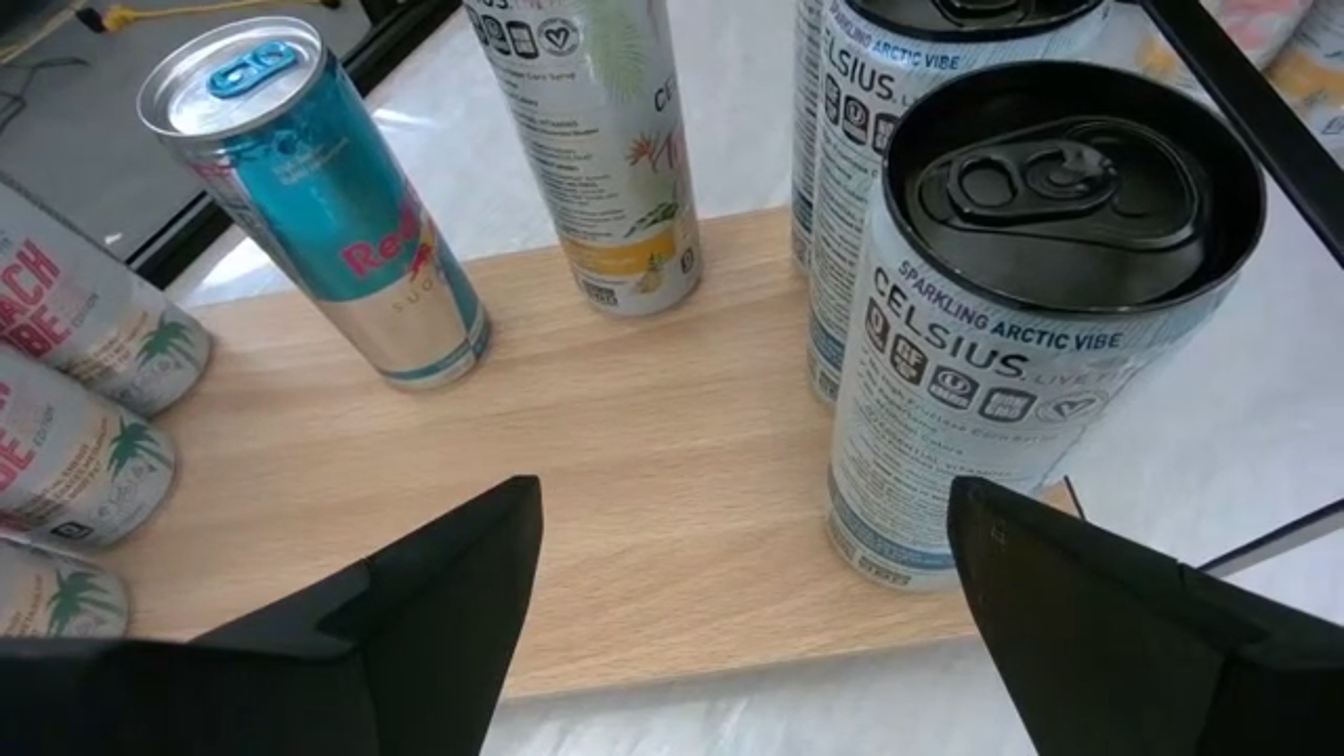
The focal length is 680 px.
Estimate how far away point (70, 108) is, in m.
2.152
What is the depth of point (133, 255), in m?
0.406
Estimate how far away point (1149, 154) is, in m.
0.108
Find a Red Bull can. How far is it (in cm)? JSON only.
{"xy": [316, 200], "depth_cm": 19.8}
